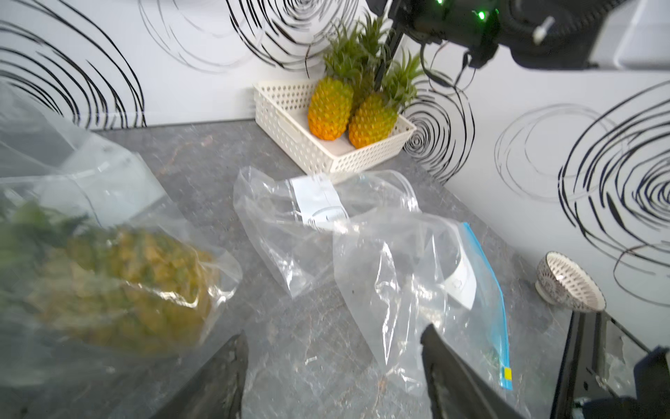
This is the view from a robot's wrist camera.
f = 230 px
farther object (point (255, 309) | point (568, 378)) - point (568, 378)
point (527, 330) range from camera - 0.410 m
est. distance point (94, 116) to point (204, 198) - 0.245 m
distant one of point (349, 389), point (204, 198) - point (204, 198)
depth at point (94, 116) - 0.396 m
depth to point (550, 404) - 0.335 m
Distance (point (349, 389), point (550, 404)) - 0.309 m
